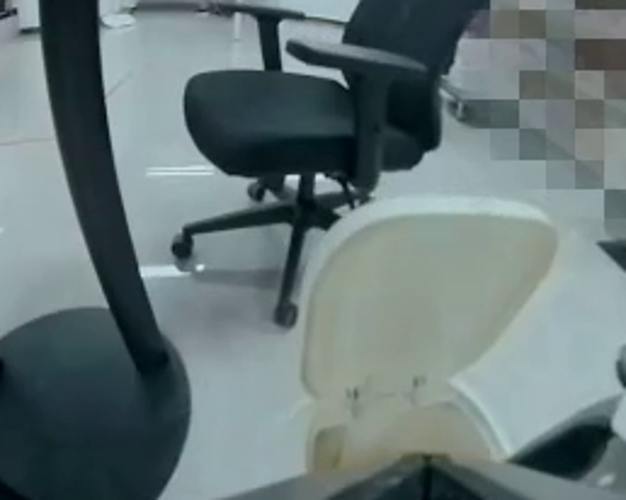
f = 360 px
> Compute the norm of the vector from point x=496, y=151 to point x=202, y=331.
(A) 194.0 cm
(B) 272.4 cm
(A)
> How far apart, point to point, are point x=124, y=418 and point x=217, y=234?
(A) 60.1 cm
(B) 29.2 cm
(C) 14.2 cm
(A)
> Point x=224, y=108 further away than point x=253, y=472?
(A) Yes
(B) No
(A)
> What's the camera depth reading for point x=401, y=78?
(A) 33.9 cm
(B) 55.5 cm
(B)
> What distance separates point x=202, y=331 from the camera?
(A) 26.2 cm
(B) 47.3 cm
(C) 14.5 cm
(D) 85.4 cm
(D)
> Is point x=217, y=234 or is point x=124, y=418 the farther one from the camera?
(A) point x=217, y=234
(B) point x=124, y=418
(A)
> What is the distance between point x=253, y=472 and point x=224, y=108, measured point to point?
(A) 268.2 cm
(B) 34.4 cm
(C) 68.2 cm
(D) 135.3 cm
(C)
